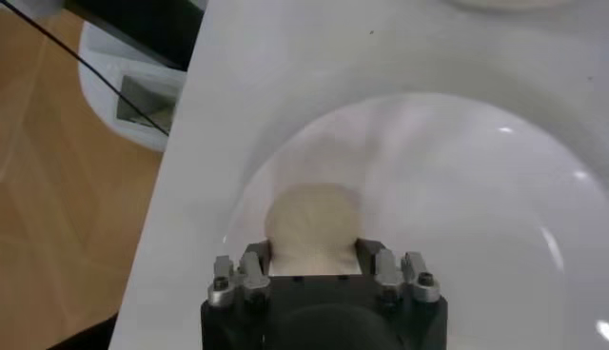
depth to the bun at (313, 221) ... 9.3 inches
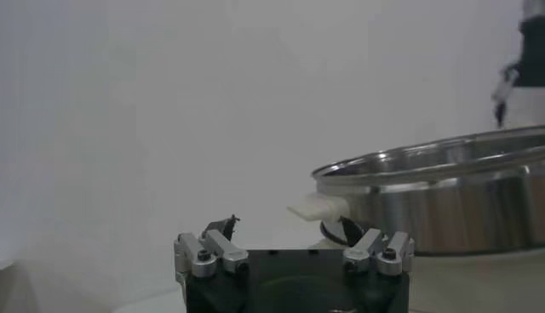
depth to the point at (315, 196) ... 12.3 inches
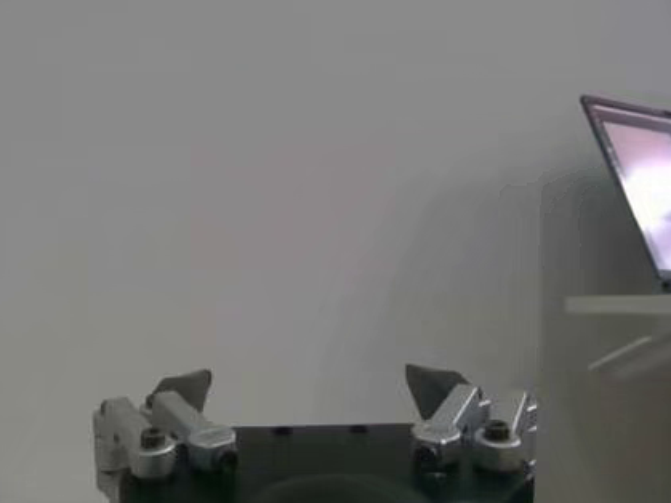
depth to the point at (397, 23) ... 26.2 inches
